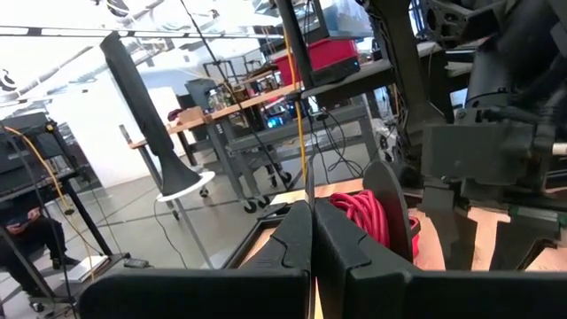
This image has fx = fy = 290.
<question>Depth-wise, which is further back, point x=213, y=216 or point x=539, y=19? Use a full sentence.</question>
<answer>Looking at point x=213, y=216 and point x=539, y=19, the one further back is point x=213, y=216.</answer>
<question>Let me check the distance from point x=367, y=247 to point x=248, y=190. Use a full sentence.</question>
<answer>Measured point to point, point x=367, y=247 and point x=248, y=190 are 2845 millimetres apart.</answer>
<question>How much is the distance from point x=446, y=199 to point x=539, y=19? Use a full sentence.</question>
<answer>Measured point to point, point x=446, y=199 and point x=539, y=19 are 122 millimetres apart.</answer>
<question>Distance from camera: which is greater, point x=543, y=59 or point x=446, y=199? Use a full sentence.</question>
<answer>Between point x=446, y=199 and point x=543, y=59, the one that lies farther from the camera is point x=446, y=199.</answer>
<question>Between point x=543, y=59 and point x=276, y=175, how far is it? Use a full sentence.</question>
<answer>The distance separating point x=276, y=175 and point x=543, y=59 is roughly 3033 millimetres.</answer>
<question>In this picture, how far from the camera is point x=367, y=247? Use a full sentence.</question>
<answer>Relative to the camera, point x=367, y=247 sits at a depth of 66 millimetres.</answer>
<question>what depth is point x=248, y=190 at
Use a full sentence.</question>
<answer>Point x=248, y=190 has a depth from the camera of 2872 millimetres.</answer>
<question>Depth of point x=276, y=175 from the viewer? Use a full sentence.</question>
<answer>The camera is separated from point x=276, y=175 by 3188 millimetres.</answer>
